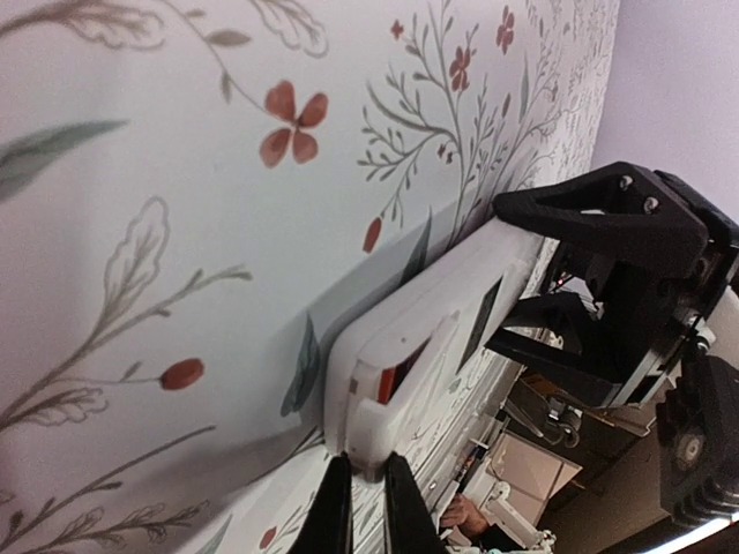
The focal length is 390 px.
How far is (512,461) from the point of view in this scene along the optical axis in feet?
11.807

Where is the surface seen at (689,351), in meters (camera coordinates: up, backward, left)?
(-0.034, -0.127, -0.138)

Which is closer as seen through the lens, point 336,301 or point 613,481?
point 336,301

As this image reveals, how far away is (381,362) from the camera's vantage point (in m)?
0.081

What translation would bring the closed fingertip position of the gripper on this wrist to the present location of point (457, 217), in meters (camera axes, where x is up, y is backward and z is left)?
(0.070, -0.035, -0.030)

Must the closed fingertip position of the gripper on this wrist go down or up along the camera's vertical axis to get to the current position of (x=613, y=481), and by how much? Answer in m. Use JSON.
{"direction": "down", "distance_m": 2.231}

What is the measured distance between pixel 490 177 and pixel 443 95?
59 mm

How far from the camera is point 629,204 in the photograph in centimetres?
13.8

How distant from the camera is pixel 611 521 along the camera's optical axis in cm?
285.3

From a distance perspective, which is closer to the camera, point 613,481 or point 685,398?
point 685,398

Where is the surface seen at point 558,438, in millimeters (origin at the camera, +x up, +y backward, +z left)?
(-946, -1919, -1090)

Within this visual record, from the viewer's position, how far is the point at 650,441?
10.124 ft

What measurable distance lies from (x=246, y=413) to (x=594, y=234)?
0.400 feet

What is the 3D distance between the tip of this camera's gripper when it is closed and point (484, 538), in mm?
1029

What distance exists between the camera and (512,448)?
142.69 inches

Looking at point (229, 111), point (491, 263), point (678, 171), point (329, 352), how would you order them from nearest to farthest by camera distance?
point (229, 111) < point (329, 352) < point (491, 263) < point (678, 171)

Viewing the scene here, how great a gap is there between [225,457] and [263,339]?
1.13 inches

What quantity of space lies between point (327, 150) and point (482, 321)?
3.36 inches

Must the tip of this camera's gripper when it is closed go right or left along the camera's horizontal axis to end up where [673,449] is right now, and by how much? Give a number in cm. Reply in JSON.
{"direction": "right", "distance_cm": 10.4}

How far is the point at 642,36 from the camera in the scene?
444mm

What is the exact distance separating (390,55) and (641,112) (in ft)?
2.290

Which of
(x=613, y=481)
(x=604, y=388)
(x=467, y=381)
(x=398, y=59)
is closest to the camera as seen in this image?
(x=398, y=59)

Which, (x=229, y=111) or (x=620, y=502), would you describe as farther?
(x=620, y=502)

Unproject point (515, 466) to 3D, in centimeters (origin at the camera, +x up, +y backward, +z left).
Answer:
(-204.5, -357.4, -156.1)

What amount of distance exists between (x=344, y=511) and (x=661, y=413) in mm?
121

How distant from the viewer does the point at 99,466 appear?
0.046 m

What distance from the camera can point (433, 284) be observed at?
101 millimetres
